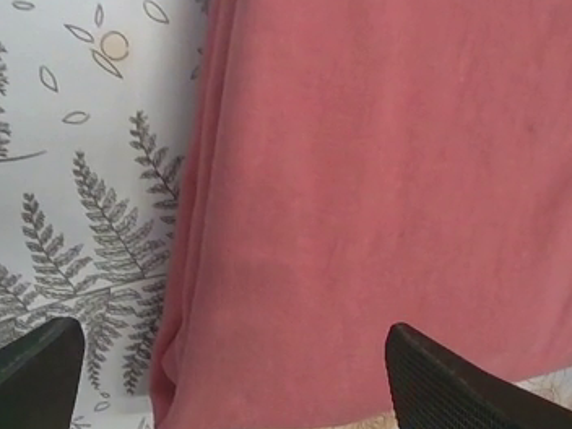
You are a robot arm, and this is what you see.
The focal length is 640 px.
Question: How far does the TCP still need to travel forward to reach the level of the pink cloth at <480, 122>?
Answer: 3.3 inches

Question: The pink cloth at <480, 122> sideways from the fingers: how far?
Answer: Right by 3.2 inches

